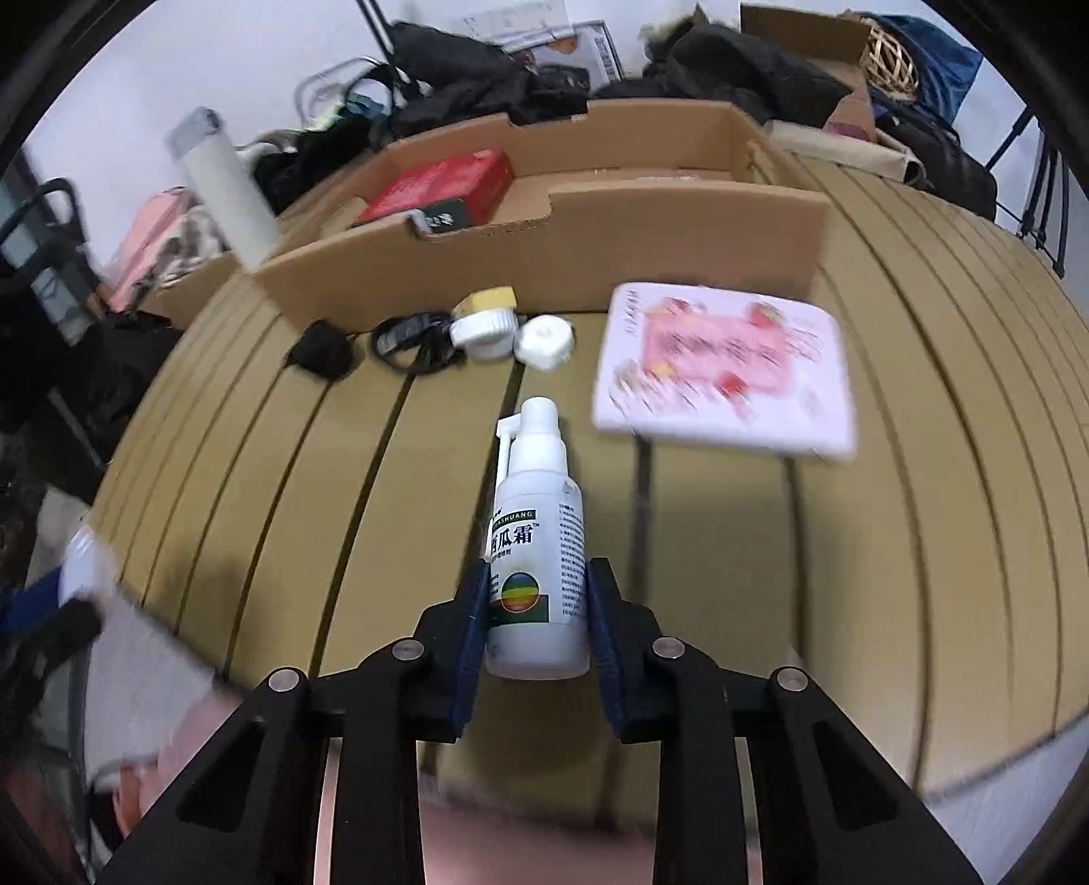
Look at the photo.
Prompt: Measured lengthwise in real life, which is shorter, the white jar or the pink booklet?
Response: the white jar

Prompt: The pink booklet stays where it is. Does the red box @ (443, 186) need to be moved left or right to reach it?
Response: right

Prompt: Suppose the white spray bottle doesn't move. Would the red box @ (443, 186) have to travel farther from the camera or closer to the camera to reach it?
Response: closer

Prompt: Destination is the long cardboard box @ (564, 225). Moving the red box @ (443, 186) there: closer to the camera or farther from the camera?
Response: closer

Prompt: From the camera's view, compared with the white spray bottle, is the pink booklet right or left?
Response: right

